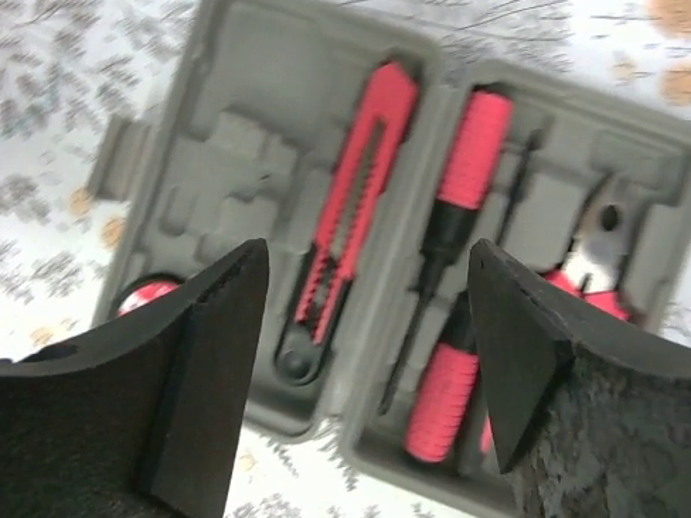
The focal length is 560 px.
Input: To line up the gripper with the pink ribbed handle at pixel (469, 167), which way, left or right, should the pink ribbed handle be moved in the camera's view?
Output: Left
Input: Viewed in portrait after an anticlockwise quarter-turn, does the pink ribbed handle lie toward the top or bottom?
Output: Top
